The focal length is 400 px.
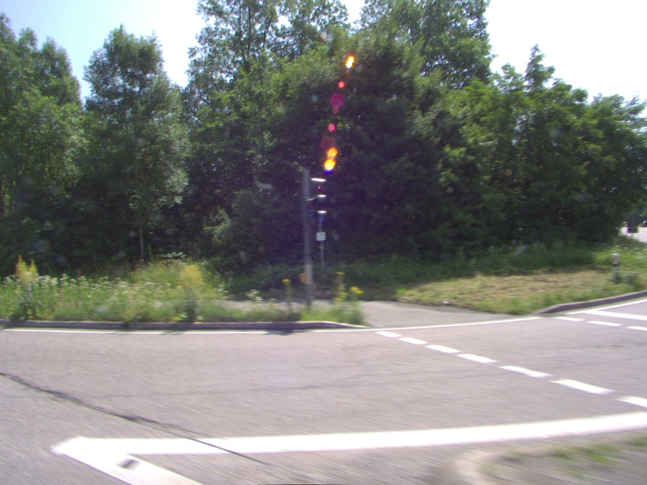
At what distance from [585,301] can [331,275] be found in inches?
293

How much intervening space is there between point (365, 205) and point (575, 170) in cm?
1113

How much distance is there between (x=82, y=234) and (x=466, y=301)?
16.0m

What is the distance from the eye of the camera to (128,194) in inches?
669

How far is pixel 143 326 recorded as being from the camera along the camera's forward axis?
314 inches

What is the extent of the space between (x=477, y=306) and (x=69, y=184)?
707 inches

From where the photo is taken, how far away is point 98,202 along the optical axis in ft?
59.6

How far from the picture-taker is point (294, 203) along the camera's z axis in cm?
1793

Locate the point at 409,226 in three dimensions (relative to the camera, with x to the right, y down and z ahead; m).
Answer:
(3.96, -0.73, 18.70)

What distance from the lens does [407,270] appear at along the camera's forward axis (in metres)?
15.2

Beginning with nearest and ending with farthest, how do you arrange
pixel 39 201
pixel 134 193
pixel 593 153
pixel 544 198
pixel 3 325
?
1. pixel 3 325
2. pixel 39 201
3. pixel 134 193
4. pixel 593 153
5. pixel 544 198

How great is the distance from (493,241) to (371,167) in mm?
6889

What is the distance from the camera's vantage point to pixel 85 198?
18.3 meters

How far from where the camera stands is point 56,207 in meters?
17.4

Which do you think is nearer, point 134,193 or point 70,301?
point 70,301

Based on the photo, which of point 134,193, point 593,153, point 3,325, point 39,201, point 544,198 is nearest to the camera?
point 3,325

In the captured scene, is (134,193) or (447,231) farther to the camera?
(134,193)

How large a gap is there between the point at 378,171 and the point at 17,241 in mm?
16261

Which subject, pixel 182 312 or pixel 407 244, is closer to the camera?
pixel 182 312

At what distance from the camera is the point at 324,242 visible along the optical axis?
16.8m

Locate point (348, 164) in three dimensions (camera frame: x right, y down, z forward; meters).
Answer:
(1.04, -3.16, 16.99)

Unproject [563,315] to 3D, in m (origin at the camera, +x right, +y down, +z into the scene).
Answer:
(5.58, 1.65, 9.55)

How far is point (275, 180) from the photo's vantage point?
1928cm
